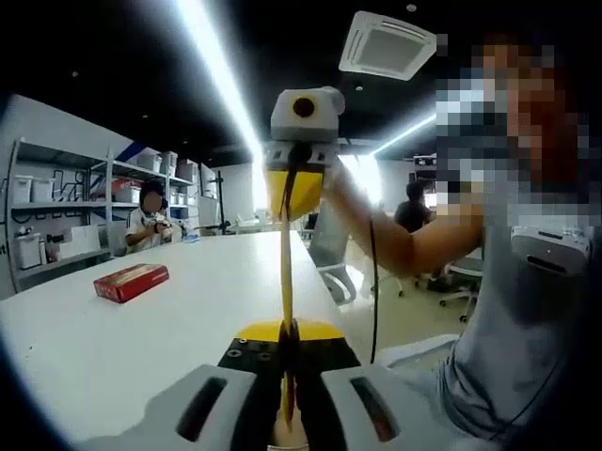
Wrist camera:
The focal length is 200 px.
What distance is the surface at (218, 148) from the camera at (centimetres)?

~439.8 cm.

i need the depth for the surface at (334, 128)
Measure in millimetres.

~190 mm.

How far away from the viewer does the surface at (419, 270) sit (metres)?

~0.355 m.

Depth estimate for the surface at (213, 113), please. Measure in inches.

~111.5 in.

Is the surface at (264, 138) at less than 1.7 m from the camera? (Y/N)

N.

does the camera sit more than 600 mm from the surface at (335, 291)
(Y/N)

Y.

